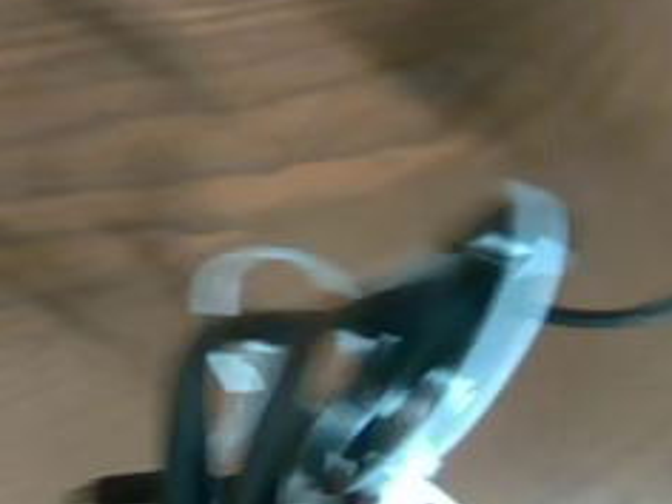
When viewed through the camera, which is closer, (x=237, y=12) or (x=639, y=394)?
(x=237, y=12)

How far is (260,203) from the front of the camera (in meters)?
0.360

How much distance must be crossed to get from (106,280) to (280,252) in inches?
3.08

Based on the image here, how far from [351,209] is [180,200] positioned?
84mm

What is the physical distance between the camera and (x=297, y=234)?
369 millimetres

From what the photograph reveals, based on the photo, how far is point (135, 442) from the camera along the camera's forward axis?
0.305m

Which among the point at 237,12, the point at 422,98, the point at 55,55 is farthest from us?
the point at 422,98

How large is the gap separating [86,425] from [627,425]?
30.9 centimetres

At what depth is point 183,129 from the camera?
34.1 cm

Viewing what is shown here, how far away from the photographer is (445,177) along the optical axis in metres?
0.434

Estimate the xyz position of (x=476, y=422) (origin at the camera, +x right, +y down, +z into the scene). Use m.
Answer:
(0.061, 0.076, 0.422)

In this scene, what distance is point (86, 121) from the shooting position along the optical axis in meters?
0.314

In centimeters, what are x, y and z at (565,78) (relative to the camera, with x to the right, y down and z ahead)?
(11.6, -8.9, 51.1)

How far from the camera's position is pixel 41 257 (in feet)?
0.963

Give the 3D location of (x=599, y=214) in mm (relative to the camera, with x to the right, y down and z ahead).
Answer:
(134, -18, 511)

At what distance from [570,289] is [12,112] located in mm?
297

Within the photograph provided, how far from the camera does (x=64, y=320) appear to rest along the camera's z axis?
0.295m

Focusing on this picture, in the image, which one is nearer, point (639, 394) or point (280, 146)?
point (280, 146)

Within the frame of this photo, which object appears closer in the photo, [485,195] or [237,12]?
[237,12]

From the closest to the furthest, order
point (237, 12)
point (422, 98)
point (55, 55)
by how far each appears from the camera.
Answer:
point (55, 55) → point (237, 12) → point (422, 98)

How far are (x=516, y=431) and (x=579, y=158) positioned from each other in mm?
153

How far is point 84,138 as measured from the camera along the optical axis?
31.2 centimetres

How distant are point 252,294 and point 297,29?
11.5 cm
